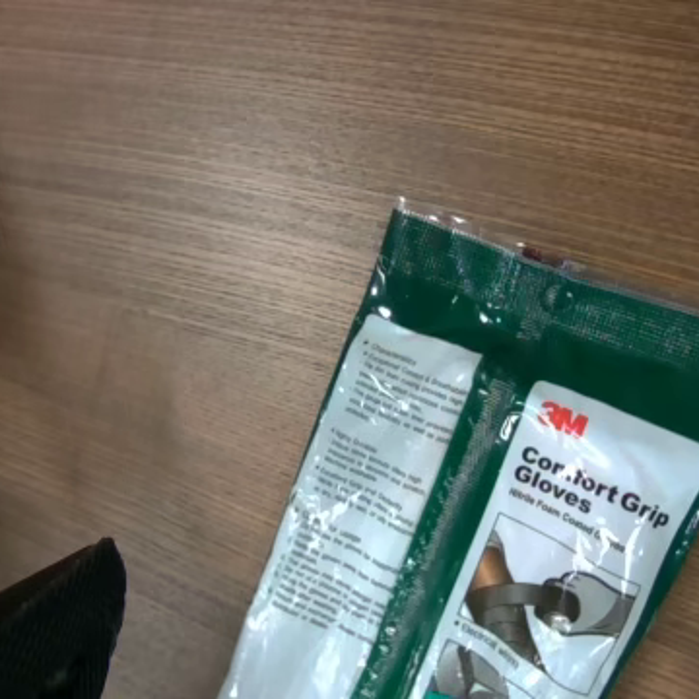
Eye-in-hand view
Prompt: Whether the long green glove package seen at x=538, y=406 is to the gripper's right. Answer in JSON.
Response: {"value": true}

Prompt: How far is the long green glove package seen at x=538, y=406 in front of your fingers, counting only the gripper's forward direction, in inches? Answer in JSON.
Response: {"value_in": 4.4}

